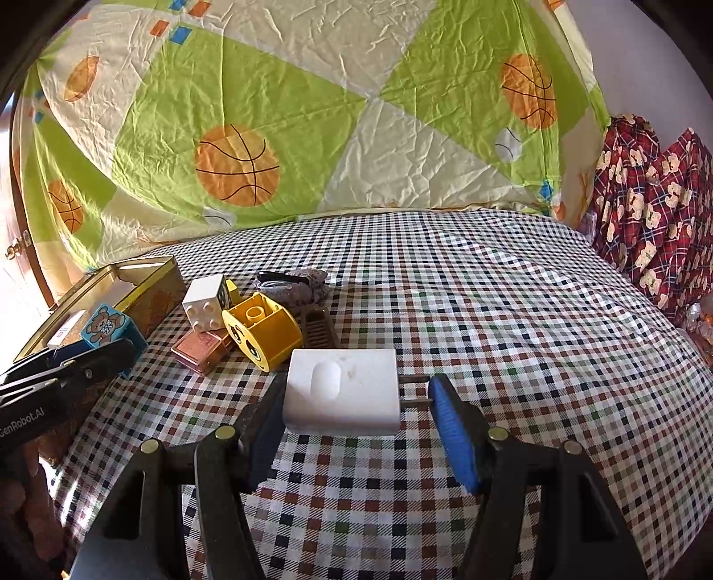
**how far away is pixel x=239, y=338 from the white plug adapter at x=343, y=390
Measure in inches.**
4.4 in

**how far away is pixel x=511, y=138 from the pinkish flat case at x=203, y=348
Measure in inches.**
21.8 in

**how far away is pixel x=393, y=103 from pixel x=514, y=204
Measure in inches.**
11.3 in

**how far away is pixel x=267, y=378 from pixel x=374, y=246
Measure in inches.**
9.1 in

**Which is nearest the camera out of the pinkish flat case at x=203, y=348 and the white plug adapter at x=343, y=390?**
The white plug adapter

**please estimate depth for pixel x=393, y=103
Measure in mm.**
346 mm

